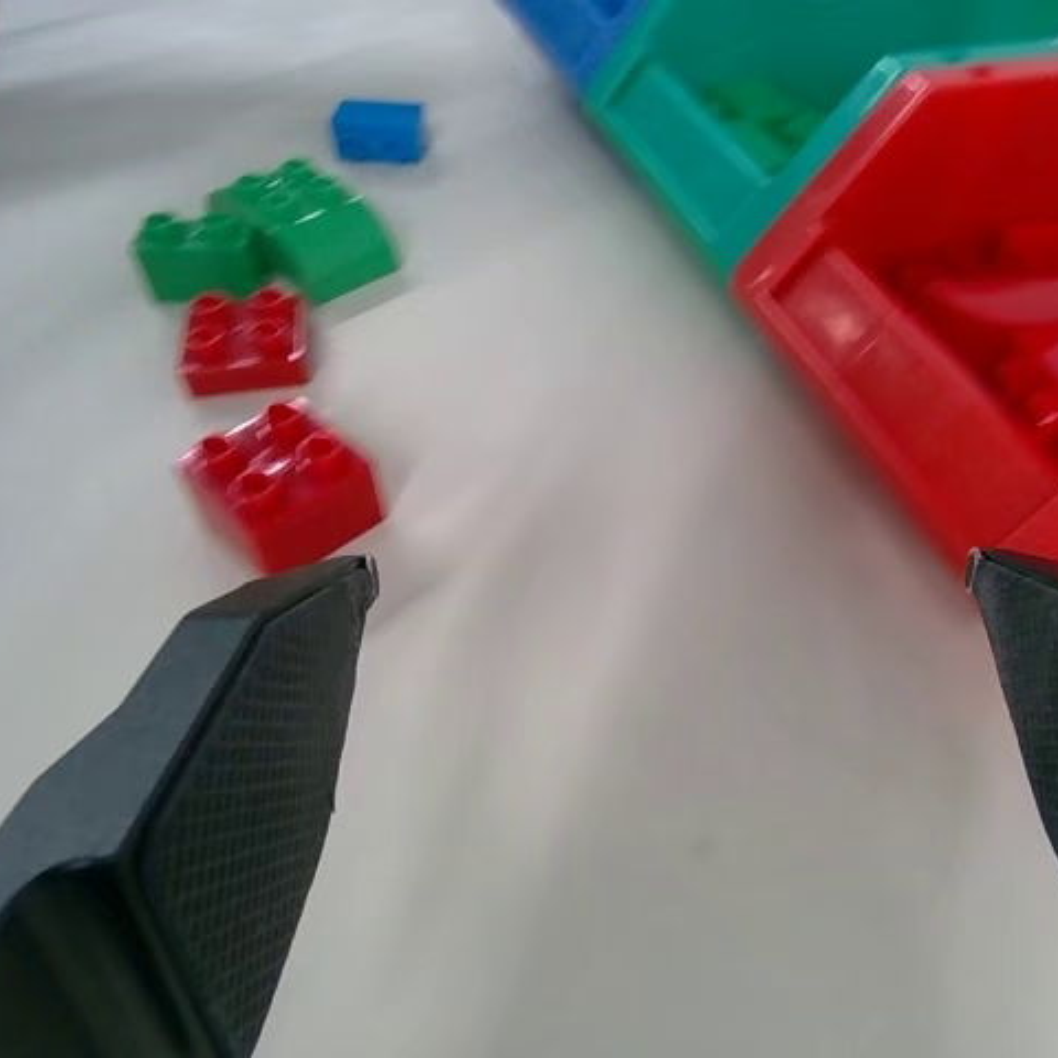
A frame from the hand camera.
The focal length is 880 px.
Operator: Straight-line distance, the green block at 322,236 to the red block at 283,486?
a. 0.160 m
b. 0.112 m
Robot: b. 0.112 m
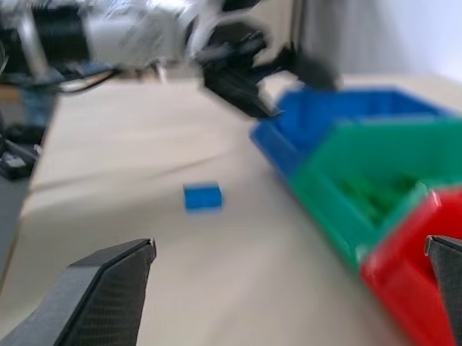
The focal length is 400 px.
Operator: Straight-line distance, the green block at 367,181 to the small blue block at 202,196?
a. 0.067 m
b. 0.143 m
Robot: b. 0.143 m
